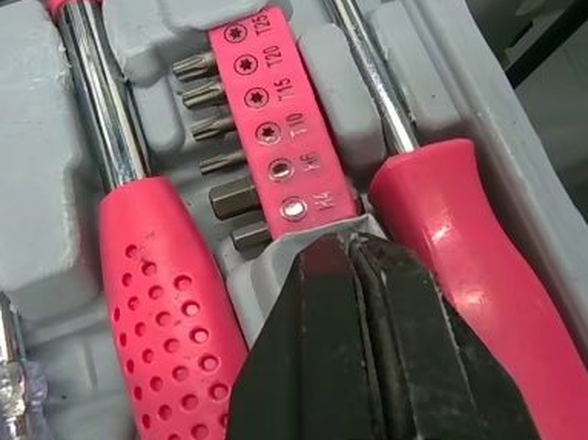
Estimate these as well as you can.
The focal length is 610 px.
From where this photo was taken, how far away is the hammer seen at (109, 131) in inches?
Answer: 4 inches.
distance camera the pink bit strip seen at (261, 109)
Measure in inches.
Answer: 4 inches.
Estimate the camera's range to the pink-handled screwdriver seen at (495, 287). Measure in inches.
Answer: 4 inches.
distance from camera to the surface at (102, 301) in inches?
Answer: 4 inches.
What's the straight distance from the hammer seen at (109, 131) over to the pink-handled screwdriver seen at (495, 287) in inches?
Answer: 3 inches.
Distance of the pink bit strip seen at (261, 109) relative to the surface at (3, 428) in inches?
Answer: 3 inches.
How far away does the surface at (151, 310) sit from the point where this was shot in inches?
Answer: 4 inches.
